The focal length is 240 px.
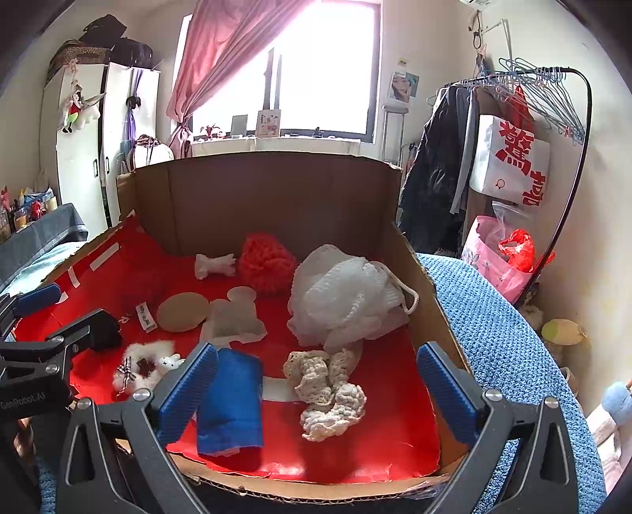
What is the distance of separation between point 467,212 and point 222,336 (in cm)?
106.0

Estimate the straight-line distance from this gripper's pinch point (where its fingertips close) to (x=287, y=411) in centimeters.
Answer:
5.9

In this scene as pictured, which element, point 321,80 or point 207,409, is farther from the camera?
point 321,80

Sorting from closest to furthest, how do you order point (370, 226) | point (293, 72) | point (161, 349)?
point (161, 349), point (370, 226), point (293, 72)

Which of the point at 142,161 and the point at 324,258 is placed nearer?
the point at 324,258

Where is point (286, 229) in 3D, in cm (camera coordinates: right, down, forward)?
(-3.7, -5.4, 28.8)

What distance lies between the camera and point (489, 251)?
58.7 centimetres

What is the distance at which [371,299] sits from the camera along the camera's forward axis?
0.167 metres

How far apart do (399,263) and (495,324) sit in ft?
0.504

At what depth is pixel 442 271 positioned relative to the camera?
0.330 m

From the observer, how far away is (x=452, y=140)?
79.7 centimetres

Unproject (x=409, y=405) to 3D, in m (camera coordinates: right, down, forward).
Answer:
(0.062, 0.087, 0.136)

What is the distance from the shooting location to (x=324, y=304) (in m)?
0.168

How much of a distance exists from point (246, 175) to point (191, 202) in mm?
86

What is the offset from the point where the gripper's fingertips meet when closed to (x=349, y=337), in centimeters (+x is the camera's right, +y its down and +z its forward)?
(2.2, 0.8, 3.5)

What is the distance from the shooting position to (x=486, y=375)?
0.545 feet

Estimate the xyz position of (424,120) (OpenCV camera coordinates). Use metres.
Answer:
(0.775, -1.114, 1.368)

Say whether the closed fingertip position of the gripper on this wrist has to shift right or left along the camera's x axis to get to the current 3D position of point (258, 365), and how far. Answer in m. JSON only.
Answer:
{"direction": "left", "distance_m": 0.044}

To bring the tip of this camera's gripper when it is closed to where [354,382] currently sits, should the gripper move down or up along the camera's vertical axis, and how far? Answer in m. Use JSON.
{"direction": "down", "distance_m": 0.043}

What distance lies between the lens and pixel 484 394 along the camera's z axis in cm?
6.1

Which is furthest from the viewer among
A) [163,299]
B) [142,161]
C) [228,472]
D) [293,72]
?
[293,72]

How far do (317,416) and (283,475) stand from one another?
43 millimetres

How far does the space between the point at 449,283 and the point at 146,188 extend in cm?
44.4

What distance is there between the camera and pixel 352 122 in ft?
5.163

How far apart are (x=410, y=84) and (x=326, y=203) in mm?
1777

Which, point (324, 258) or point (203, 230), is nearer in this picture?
point (324, 258)

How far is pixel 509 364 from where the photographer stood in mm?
171
